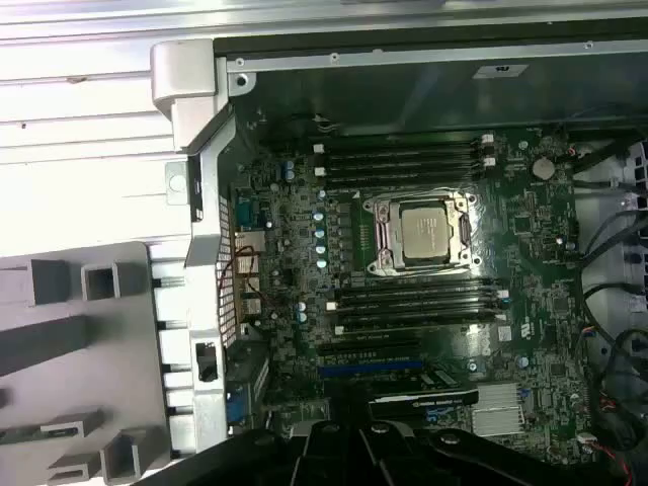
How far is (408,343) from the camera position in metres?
0.354

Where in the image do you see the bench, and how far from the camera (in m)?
[91,133], 0.375 m

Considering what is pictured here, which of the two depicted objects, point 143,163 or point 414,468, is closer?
point 414,468

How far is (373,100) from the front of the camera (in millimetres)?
281

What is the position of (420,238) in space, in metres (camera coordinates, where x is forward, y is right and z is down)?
(0.351, 0.085, -0.008)

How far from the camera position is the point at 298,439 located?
0.376 ft

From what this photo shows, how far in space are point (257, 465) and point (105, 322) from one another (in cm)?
31.8

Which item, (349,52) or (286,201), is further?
(286,201)

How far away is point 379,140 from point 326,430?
0.292 metres

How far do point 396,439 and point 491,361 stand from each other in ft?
0.924

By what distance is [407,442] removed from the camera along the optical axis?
4.33 inches

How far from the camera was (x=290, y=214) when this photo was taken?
0.357 meters

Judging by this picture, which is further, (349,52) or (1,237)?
(1,237)

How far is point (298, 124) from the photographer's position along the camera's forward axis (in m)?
0.322

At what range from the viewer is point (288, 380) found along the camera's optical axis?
0.351m

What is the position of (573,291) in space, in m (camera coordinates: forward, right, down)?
(0.360, 0.226, 0.039)

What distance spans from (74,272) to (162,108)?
22.4cm

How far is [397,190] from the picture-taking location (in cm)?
35.9
